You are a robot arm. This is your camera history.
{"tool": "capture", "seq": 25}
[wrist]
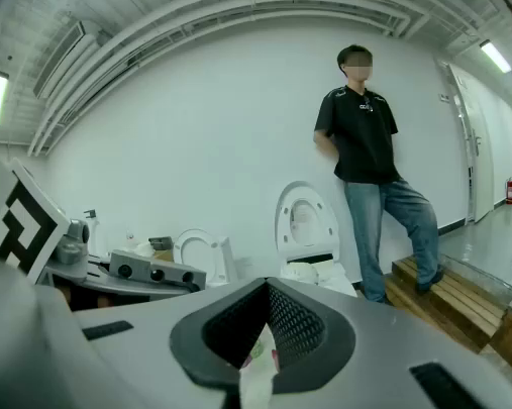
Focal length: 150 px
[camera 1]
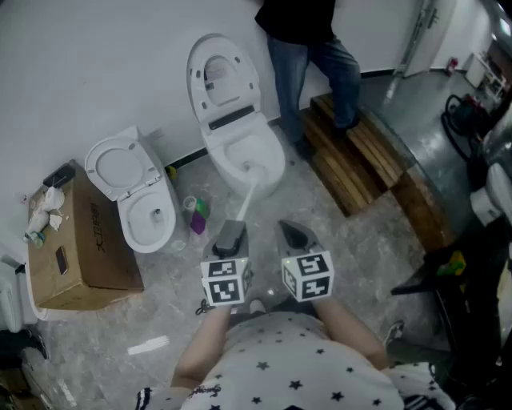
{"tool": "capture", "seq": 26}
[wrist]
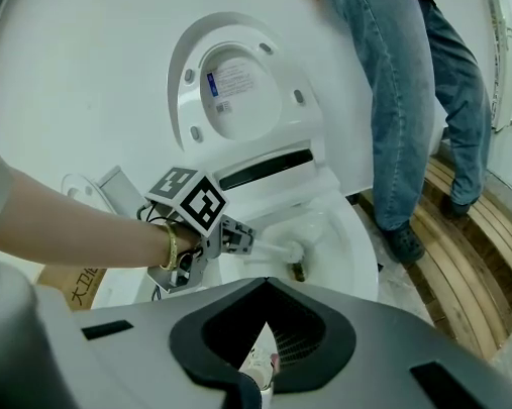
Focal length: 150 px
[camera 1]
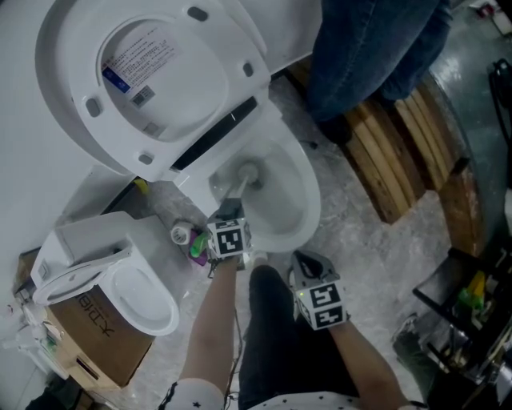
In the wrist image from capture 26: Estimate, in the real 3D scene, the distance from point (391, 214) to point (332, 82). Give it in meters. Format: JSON {"result_m": 0.552}
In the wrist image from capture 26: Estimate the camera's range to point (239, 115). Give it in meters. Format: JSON {"result_m": 0.437}
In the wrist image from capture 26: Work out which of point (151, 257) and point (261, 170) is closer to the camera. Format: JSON {"result": "point (151, 257)"}
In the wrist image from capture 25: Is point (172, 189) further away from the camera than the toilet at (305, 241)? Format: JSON {"result": true}
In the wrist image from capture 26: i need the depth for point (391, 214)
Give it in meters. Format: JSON {"result_m": 0.436}
